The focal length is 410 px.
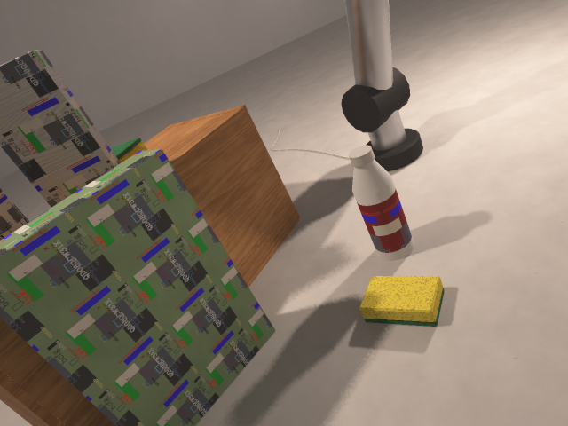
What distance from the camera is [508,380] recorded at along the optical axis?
361 millimetres

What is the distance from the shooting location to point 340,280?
57.2cm

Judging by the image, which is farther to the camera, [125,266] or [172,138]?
[172,138]

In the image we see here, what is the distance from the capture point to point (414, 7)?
6.831 feet

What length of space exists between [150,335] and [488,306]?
0.36m

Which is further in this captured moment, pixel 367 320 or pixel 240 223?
pixel 240 223

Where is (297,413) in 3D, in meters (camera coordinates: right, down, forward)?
(0.015, 0.208, 0.429)

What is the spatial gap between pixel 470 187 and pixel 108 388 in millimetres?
545

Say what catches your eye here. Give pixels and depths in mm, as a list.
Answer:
- box [127,295]: 410 mm
- sponge [403,300]: 459 mm
- bottle [380,206]: 516 mm

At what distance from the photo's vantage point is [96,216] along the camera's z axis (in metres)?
0.39

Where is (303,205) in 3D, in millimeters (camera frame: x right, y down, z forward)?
(38, -15, 805)

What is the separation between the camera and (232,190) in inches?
24.96

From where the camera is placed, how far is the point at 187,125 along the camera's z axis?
72.1 cm

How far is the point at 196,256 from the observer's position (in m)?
0.46

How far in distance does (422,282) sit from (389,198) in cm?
11.3

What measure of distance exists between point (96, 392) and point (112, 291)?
0.10 m

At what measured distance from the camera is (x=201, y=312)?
46.6 centimetres
